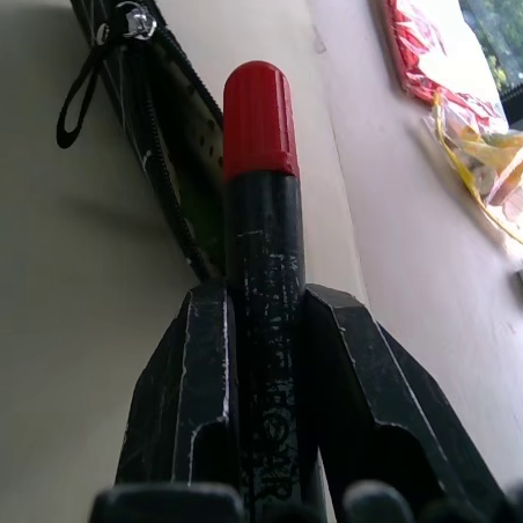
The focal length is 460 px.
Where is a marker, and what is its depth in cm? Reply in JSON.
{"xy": [262, 169], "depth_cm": 10.0}
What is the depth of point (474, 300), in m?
0.41
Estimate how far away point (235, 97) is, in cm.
10.9
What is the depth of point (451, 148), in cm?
45.0
